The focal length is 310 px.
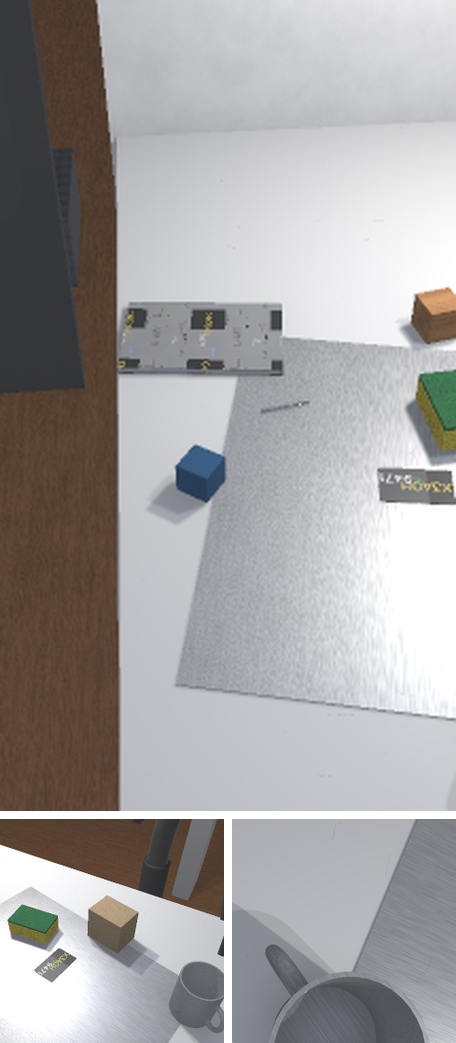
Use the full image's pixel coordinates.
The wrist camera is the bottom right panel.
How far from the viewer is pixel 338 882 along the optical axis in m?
0.295

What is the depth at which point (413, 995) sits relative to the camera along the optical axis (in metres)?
0.282

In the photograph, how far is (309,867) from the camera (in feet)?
0.958

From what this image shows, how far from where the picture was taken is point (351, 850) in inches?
12.00

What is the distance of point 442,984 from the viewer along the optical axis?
29.0cm

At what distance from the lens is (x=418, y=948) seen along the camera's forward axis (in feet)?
0.962

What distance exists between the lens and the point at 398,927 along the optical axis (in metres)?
0.294

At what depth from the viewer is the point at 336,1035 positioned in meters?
0.255

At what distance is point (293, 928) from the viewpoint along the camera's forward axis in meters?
0.275
